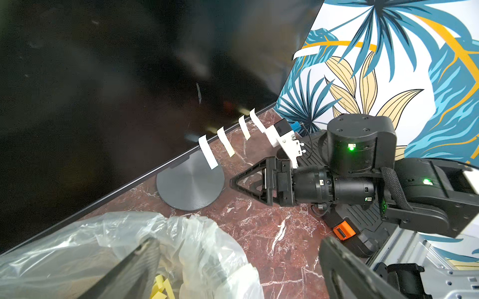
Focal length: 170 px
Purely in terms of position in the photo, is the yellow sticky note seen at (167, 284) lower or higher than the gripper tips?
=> lower
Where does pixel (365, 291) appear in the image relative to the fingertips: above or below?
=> below
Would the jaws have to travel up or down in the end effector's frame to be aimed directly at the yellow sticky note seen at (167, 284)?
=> down
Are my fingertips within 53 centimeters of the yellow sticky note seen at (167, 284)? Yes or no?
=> yes
